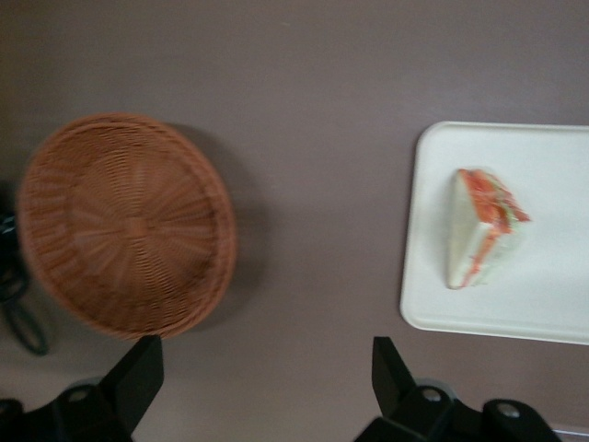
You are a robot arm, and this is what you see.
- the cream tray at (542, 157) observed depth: 419 mm
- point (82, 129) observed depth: 423 mm
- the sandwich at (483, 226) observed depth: 348 mm
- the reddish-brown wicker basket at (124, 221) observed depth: 488 mm
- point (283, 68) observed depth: 435 mm
